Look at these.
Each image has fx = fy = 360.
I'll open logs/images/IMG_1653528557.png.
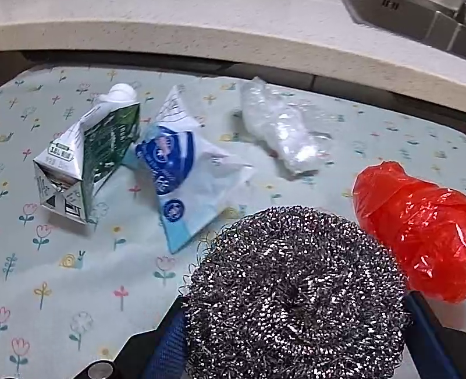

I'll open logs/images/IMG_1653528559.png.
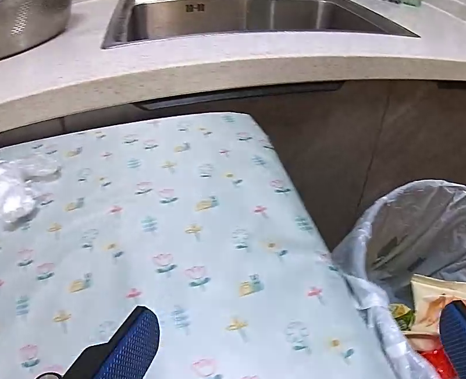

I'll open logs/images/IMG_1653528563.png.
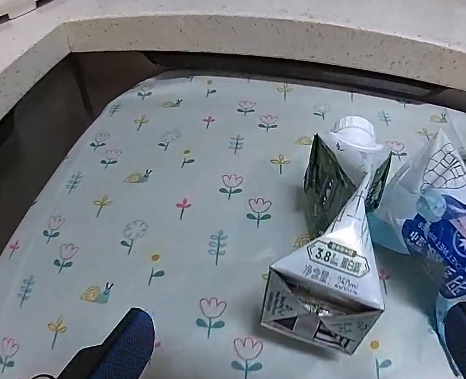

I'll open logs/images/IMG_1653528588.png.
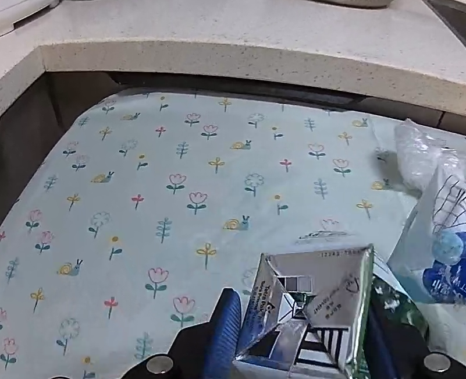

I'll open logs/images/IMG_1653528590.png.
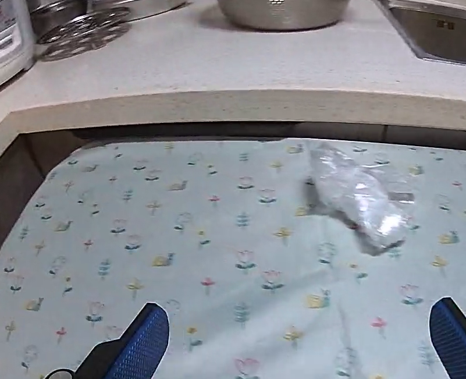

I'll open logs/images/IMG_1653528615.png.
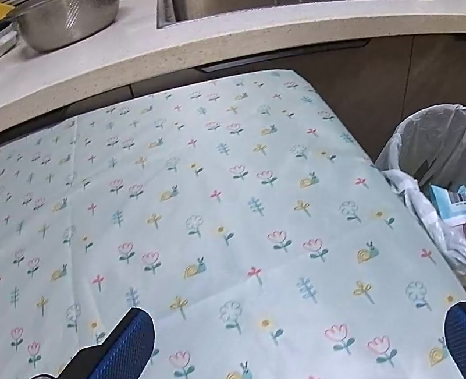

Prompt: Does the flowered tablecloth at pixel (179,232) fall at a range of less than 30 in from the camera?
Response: yes

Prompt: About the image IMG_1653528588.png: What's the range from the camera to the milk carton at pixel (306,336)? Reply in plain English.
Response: About 3.8 in from the camera.

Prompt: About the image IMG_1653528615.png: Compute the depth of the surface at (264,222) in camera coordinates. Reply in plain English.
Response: It's roughly 12.0 in from the lens.

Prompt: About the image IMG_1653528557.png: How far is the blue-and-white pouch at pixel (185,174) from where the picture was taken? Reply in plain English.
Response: Roughly 10.2 in.

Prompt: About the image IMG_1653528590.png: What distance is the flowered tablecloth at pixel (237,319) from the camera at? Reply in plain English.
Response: Its depth is about 9.9 in.

